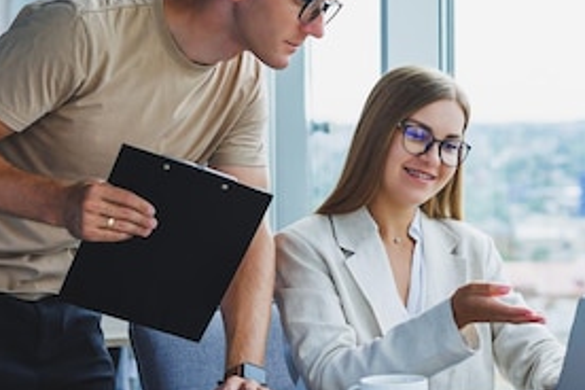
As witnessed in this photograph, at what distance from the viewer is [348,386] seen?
2279mm

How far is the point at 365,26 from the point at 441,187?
1.54 meters

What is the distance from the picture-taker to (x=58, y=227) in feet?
7.17

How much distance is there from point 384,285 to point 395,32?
4.57 feet

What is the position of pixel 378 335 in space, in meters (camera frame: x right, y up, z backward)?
(0.15, -0.24, -2.46)

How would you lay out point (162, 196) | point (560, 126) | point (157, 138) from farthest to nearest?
point (560, 126), point (157, 138), point (162, 196)

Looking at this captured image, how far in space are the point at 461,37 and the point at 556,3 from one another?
0.46 m

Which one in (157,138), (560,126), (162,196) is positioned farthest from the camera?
(560,126)

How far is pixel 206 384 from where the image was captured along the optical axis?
2433 millimetres

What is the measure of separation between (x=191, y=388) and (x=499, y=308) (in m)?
0.60

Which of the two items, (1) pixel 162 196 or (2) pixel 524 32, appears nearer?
(1) pixel 162 196

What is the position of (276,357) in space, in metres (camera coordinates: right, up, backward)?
(-0.03, -0.29, -2.63)

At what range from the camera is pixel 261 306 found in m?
2.27

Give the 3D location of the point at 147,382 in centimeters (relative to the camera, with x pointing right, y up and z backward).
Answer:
(-23, -30, -236)

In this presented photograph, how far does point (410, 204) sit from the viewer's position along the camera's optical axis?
2.55 m

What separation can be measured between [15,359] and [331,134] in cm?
208

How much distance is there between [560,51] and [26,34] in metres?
1.39

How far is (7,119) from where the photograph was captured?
2178 mm

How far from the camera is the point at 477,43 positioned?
353 centimetres

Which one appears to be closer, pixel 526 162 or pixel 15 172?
pixel 15 172

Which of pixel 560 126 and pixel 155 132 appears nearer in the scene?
pixel 155 132

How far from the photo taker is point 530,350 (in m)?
2.44

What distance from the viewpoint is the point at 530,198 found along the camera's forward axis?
327 cm
